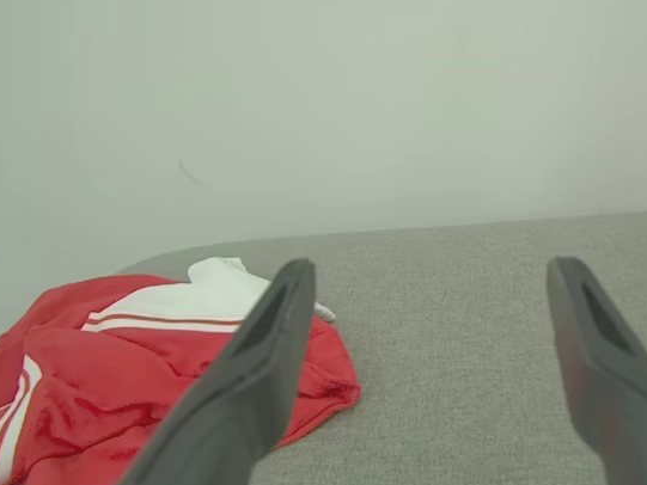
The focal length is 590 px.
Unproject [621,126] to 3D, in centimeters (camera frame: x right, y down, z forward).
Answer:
(31.0, -12.3, 56.5)

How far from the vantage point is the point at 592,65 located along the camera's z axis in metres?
0.547

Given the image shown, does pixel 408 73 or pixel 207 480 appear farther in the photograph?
pixel 408 73

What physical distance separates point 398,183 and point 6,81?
0.435m

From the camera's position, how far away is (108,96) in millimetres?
667

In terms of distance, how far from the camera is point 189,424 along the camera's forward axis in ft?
0.234

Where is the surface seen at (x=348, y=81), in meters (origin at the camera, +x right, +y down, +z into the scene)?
(0.028, -0.166, 0.607)

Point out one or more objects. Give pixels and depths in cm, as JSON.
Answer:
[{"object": "garment", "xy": [114, 391], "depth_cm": 32.7}]

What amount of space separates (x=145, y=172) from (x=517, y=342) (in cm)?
50.8

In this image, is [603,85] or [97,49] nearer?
[603,85]

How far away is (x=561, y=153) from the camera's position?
590mm

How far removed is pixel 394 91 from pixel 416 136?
0.053m

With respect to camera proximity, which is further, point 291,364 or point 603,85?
point 603,85

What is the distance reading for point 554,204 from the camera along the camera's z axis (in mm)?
614

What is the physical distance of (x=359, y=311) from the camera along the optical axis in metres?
0.382

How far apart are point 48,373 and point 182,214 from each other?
14.75 inches

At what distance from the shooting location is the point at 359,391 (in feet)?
0.974

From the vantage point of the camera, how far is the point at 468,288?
1.240 feet
